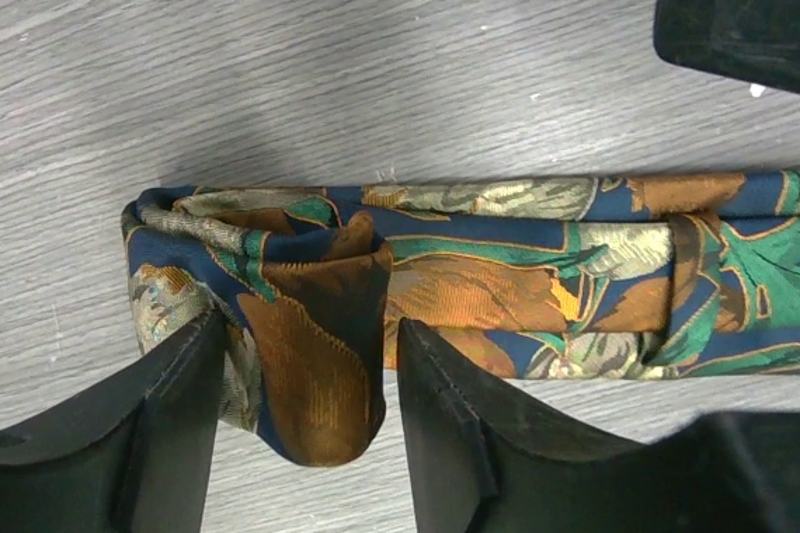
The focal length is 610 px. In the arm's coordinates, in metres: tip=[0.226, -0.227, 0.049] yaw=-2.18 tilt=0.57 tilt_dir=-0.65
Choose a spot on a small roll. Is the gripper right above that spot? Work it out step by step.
Small roll: at (285, 282)
Spot straight below the gripper: (308, 328)
Error right in the picture ~ -0.004 m
Error up in the picture ~ 0.022 m
Picture right, in the arm's axes = (cos(yaw), sin(yaw)) = (cos(-2.18), sin(-2.18)) = (-0.572, -0.820)
Picture up, in the arm's axes = (-sin(yaw), cos(yaw)) = (0.820, -0.572)
Move = error right * picture right + error up * picture up = -0.004 * (-0.572, -0.820) + 0.022 * (0.820, -0.572) = (0.020, -0.009) m
New position = tip + move = (0.226, -0.227) + (0.020, -0.009) = (0.246, -0.236) m
Distance to move = sqrt(0.020**2 + (-0.009)**2) = 0.022 m
Lined up (within 0.02 m)? 0.022 >= 0.02, so no
